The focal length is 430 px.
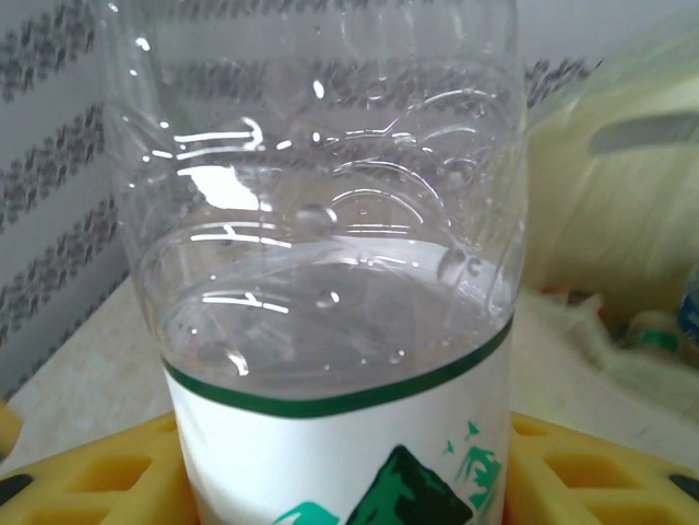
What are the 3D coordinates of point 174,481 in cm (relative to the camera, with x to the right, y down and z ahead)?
(-2.8, 3.4, 6.7)

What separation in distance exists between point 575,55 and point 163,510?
52.3 centimetres

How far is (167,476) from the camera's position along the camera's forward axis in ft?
0.215

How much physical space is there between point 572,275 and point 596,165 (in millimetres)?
117

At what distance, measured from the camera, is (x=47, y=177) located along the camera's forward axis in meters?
0.685

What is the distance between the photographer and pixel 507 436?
0.235ft

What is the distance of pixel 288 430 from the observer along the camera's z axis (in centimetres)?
5.1

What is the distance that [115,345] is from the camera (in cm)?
67.1

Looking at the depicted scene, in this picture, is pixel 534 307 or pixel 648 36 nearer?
pixel 534 307

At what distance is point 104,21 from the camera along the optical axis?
70.1cm

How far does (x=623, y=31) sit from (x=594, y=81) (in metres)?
0.176

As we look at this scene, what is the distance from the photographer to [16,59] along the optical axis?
617 mm

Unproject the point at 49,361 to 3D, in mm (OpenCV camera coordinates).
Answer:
(-481, 151, 682)

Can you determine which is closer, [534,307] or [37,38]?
[534,307]

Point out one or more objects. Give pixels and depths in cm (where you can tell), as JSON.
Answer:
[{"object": "bottle", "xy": [327, 273]}, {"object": "bin", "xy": [623, 196], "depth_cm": 35.7}]

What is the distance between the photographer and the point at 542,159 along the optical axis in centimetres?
30.1

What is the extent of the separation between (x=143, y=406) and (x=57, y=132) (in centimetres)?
45.8

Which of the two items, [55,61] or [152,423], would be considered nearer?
[152,423]
